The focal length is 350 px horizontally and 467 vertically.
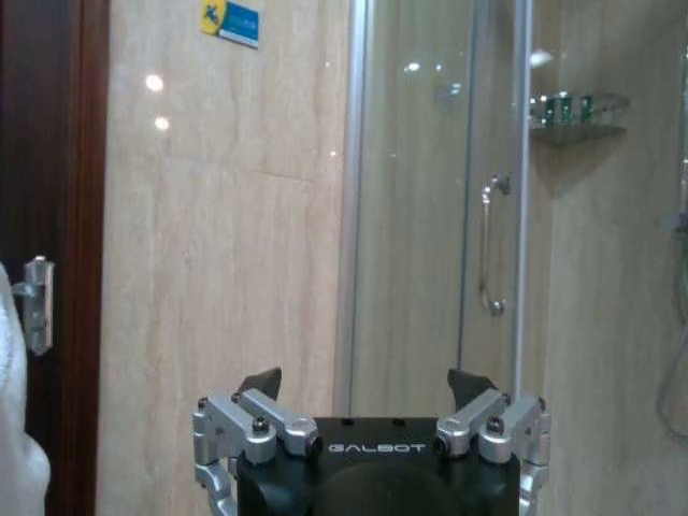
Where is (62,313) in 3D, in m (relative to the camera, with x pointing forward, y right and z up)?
(0.639, -0.514, -0.072)

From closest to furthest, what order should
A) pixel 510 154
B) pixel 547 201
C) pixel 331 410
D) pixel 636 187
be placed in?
pixel 510 154
pixel 331 410
pixel 636 187
pixel 547 201

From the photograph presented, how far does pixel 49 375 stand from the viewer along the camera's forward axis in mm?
712

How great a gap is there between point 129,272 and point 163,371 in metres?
0.164

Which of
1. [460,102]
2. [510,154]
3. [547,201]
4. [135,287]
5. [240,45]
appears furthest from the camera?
[547,201]

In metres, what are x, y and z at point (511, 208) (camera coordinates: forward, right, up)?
(0.514, 0.245, 0.058)

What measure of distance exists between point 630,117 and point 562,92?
19.8 centimetres

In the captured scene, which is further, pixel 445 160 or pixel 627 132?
pixel 627 132

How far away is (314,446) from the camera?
0.121m

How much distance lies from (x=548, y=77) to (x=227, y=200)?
1160mm

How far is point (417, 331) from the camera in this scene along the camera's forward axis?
2.140ft

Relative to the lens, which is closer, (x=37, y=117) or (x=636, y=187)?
(x=37, y=117)

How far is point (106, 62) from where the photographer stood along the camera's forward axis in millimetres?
651

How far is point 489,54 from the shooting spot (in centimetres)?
54.3

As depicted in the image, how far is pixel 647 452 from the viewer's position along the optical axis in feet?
3.205

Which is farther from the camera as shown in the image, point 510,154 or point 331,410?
point 331,410

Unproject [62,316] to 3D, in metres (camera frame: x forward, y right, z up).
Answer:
(0.638, -0.513, -0.077)

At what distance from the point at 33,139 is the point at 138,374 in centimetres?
40.2

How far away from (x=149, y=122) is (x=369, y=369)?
60.1cm

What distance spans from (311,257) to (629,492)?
1056 mm

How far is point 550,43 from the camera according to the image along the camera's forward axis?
124.1cm

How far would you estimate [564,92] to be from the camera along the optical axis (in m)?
1.154

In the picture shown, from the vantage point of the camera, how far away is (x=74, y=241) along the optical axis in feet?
2.085
